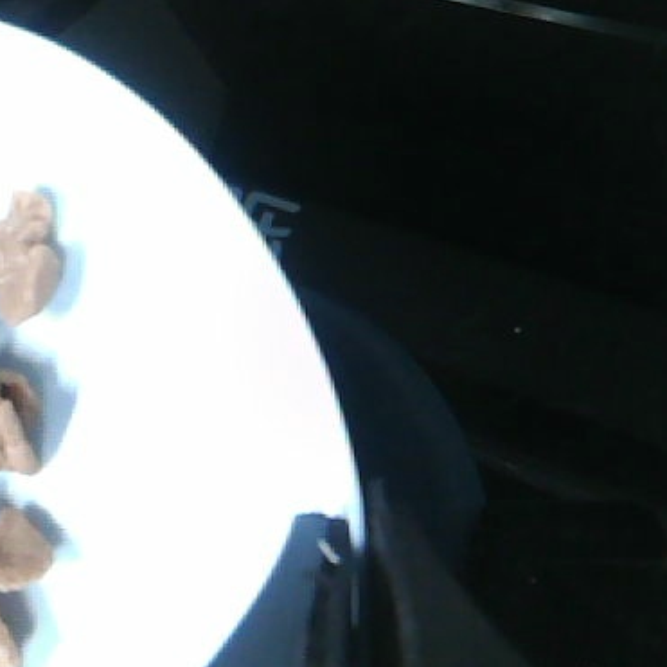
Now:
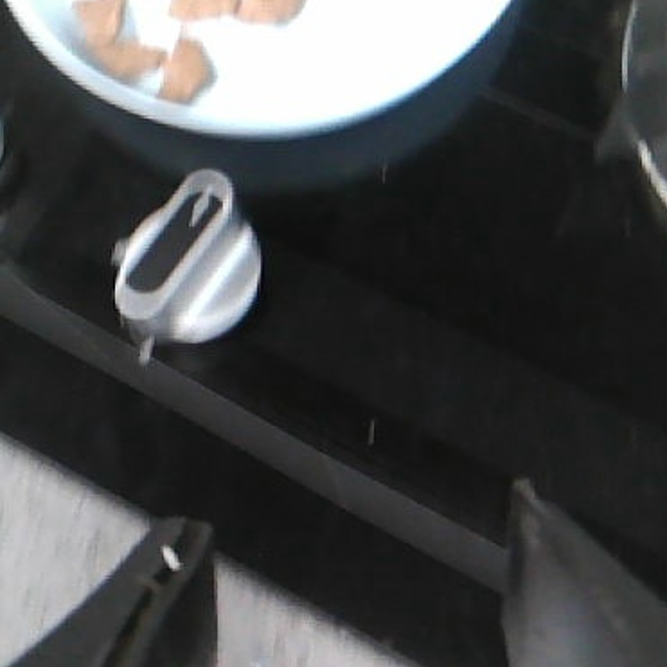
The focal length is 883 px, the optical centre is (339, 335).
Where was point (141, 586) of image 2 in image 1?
on the gripper
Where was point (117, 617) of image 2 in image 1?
on the gripper
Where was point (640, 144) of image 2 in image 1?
out of view
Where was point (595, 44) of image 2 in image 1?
out of view
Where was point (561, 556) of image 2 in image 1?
on the gripper
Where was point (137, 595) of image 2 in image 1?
on the gripper
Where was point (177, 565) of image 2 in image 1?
on the gripper
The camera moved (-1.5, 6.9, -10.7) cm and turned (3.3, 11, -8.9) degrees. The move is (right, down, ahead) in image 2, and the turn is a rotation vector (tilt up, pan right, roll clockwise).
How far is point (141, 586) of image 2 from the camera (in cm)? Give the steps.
Same point in image 1: it moves with the camera, so can't triangulate
Depth ≈ 9.2 cm
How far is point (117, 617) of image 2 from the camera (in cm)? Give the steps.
Same point in image 1: it moves with the camera, so can't triangulate
Depth ≈ 8.7 cm
